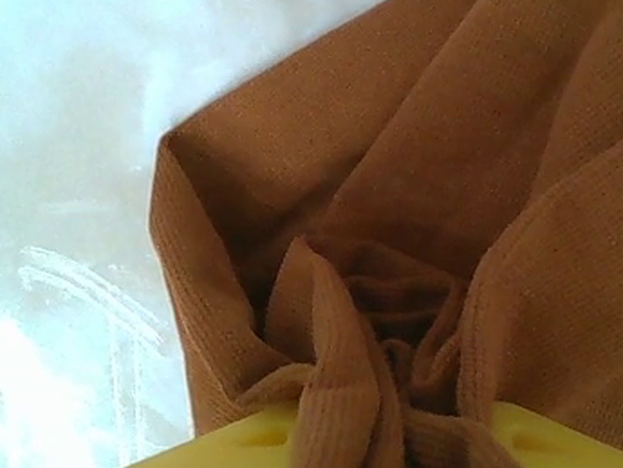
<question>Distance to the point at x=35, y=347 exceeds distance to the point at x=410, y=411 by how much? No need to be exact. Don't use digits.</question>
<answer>forty-seven millimetres</answer>
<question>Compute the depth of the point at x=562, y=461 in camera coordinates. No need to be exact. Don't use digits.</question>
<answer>seventy-four millimetres</answer>
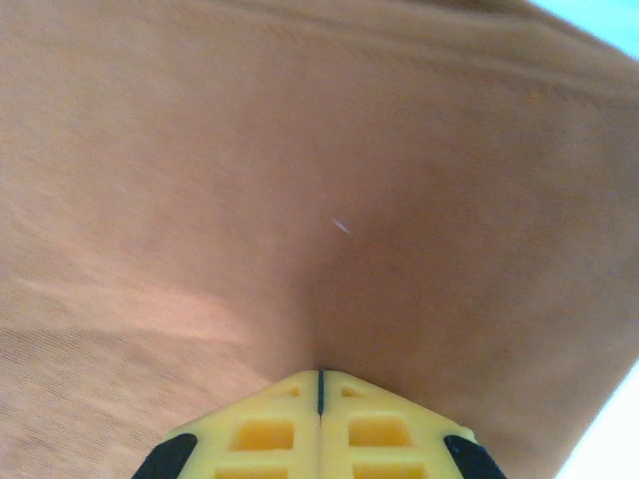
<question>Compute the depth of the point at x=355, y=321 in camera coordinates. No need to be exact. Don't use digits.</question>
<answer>one hundred one millimetres</answer>
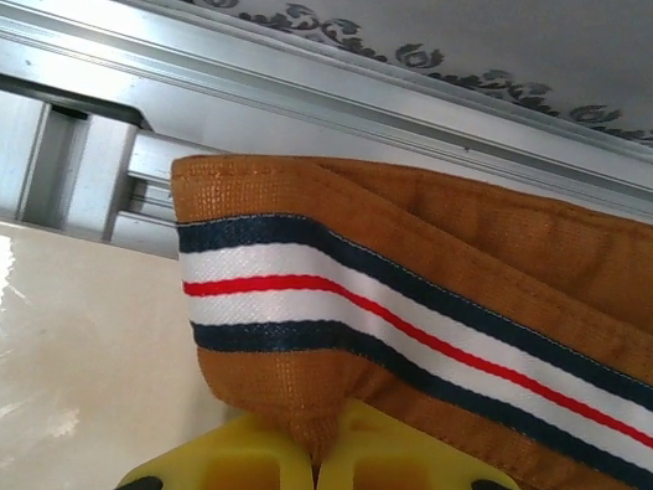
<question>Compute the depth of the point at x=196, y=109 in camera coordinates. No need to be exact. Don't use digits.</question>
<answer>one hundred forty millimetres</answer>
